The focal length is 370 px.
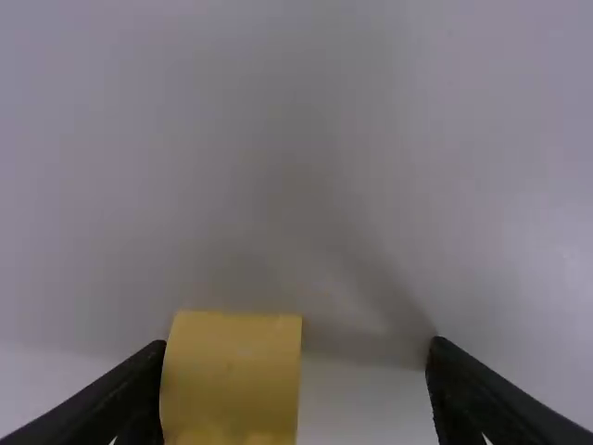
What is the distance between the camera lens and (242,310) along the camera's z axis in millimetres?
92

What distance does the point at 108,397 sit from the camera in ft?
0.22

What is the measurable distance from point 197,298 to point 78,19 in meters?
0.06

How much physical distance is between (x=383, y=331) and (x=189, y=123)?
0.07 m

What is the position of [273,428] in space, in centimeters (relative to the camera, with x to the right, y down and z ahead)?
(-0.5, 4.5, 8.0)

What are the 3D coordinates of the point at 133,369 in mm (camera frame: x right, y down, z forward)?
(-35, 30, 76)

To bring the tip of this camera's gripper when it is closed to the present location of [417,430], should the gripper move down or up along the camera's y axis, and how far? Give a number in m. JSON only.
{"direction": "down", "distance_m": 0.025}

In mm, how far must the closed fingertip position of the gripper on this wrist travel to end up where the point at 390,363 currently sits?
24

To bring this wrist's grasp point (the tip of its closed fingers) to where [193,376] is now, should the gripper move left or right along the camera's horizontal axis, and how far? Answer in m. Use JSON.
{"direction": "left", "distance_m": 0.024}

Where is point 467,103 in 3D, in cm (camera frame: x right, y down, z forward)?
(3.4, -2.5, 7.2)

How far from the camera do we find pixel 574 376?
0.10 metres

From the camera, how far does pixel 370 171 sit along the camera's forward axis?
3.05 inches

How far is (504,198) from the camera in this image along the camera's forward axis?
0.08 metres

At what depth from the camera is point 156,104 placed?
0.241ft

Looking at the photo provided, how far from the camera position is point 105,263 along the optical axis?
8.8 cm

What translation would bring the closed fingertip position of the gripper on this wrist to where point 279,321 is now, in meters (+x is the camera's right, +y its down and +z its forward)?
(-0.005, -0.012, -0.005)

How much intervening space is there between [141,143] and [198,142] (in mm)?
12

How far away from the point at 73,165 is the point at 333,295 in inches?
2.59

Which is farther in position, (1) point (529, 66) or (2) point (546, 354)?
(2) point (546, 354)

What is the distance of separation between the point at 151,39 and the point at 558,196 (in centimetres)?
9.0

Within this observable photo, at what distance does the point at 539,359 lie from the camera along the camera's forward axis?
0.10 m

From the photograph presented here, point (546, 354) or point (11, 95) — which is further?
point (546, 354)

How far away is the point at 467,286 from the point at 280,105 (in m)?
0.06

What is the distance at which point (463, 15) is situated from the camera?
6.6 centimetres
